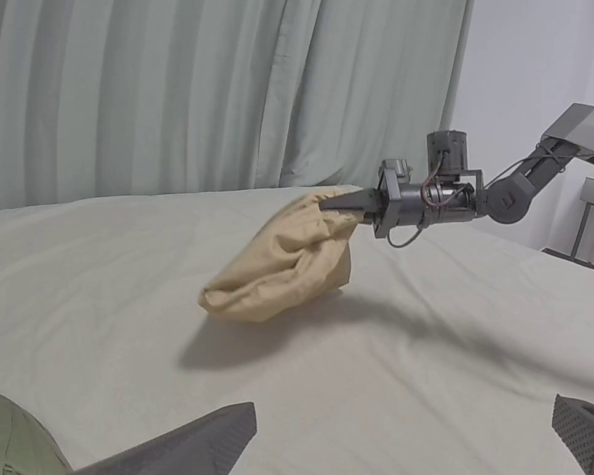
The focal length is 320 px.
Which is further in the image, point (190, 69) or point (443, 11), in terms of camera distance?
point (443, 11)

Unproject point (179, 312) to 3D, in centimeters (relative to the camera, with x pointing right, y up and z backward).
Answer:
(-18.1, -11.0, -48.7)

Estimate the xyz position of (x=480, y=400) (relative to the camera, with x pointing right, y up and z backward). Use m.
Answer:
(0.219, -0.209, -0.326)

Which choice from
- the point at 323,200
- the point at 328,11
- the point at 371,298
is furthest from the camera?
the point at 328,11

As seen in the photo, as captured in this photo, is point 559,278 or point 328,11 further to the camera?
point 328,11

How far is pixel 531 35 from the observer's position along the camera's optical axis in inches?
57.12

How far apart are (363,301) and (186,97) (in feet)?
3.22

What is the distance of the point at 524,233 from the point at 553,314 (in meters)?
1.57

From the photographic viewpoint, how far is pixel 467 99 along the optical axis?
185.8 centimetres

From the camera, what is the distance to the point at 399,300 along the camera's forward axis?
0.56 meters

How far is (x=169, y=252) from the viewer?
27.38 inches

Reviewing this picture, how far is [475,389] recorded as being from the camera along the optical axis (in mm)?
343

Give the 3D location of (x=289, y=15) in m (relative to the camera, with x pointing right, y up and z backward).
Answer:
(-0.079, 0.892, -1.176)

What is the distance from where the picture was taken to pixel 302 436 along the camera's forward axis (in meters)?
0.30

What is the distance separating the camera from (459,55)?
181.2 cm

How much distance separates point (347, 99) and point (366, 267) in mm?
1121

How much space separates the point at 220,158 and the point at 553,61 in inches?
78.44

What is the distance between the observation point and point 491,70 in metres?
1.70

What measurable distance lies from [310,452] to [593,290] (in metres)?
0.88

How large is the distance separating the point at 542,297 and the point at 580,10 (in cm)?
199.8

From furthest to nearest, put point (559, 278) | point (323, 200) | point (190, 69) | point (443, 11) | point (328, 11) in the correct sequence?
point (443, 11) → point (328, 11) → point (190, 69) → point (559, 278) → point (323, 200)

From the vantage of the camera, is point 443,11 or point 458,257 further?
point 443,11

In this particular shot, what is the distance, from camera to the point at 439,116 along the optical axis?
1956 mm
